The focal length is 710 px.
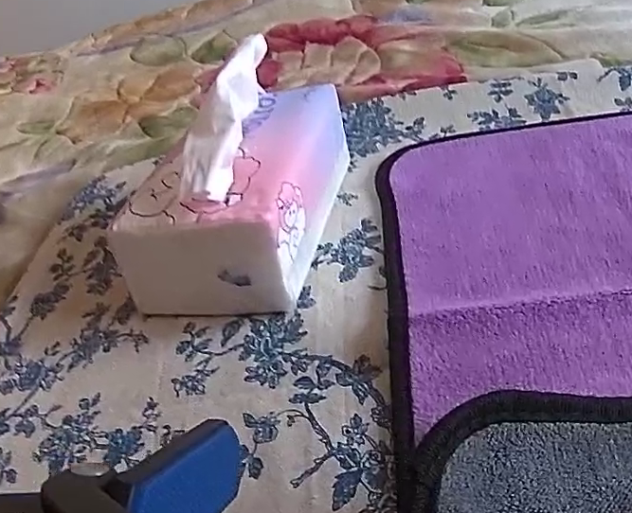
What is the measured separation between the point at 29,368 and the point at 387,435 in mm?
201

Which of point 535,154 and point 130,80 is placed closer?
point 535,154

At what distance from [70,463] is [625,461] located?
0.227 metres

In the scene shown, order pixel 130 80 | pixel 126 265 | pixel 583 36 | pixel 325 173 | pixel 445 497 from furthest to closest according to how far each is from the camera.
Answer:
pixel 130 80 → pixel 583 36 → pixel 325 173 → pixel 126 265 → pixel 445 497

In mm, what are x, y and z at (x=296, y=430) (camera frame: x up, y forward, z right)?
(-69, 279, -9)

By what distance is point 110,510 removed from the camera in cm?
9.0

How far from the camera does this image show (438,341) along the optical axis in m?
0.289

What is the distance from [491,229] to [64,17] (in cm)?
159.3

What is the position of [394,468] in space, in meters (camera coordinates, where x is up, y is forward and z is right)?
(-0.078, 0.252, 0.027)

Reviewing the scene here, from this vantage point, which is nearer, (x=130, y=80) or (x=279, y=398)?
(x=279, y=398)

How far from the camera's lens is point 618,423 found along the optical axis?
0.705 ft

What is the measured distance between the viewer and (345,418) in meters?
0.277

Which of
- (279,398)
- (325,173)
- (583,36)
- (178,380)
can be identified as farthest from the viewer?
(583,36)

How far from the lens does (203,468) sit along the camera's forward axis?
0.420ft

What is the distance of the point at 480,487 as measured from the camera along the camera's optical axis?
0.652 ft

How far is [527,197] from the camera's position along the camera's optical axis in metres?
0.374

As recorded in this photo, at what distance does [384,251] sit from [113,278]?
163 mm

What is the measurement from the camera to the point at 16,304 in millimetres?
406

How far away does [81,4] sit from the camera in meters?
1.625

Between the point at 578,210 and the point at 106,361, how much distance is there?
0.256 metres

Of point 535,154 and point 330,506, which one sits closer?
point 330,506

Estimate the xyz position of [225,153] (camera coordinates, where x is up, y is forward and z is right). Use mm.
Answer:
(48, 334, -44)

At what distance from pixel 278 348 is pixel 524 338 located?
4.38 inches
